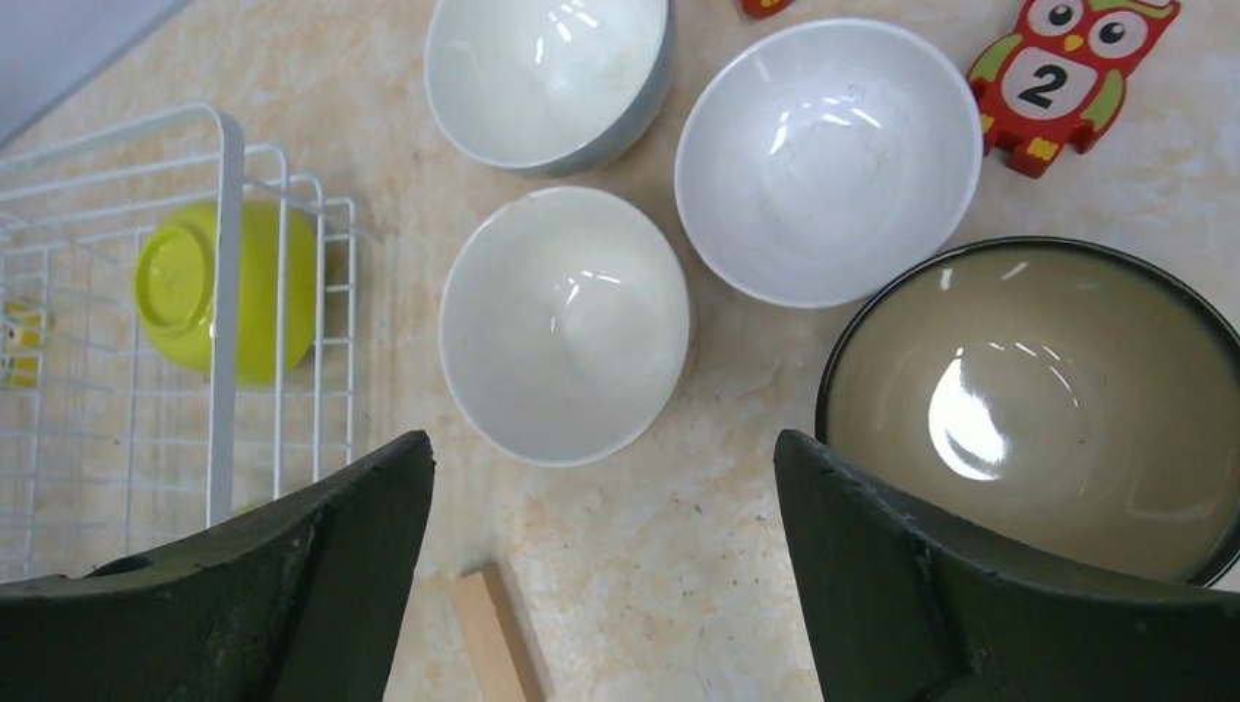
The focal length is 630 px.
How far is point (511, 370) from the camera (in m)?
0.304
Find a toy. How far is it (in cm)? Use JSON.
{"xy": [1047, 76], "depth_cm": 24.0}
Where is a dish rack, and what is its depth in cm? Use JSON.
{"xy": [148, 446], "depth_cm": 45.2}
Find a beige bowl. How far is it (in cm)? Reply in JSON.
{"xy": [1031, 391], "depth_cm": 25.2}
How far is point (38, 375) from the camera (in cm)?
49.6
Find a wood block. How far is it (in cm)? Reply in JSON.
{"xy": [480, 598], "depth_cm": 32.5}
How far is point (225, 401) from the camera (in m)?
0.265
